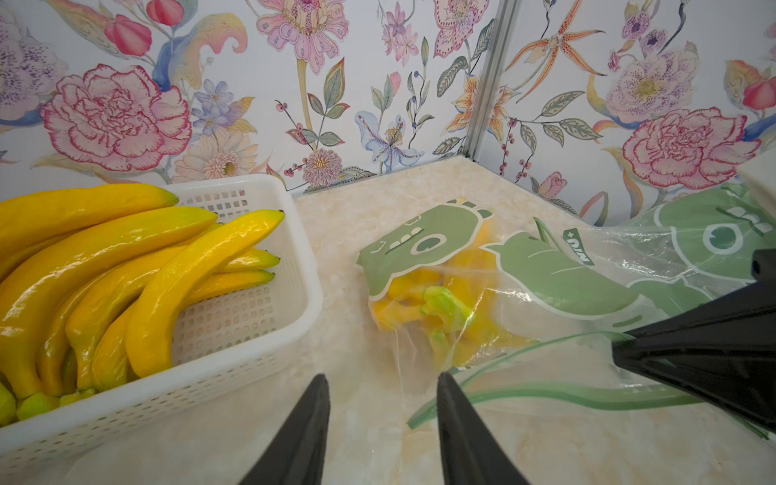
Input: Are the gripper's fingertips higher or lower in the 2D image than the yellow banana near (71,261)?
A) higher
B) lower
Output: B)
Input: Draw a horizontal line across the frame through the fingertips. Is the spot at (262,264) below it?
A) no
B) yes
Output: A)
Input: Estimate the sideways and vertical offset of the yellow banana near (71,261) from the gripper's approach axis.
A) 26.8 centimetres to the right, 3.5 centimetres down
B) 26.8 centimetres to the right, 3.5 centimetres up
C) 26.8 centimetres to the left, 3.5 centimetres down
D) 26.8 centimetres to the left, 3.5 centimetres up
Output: C)
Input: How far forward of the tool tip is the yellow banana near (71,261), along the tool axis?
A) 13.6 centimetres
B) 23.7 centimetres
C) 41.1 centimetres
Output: A)
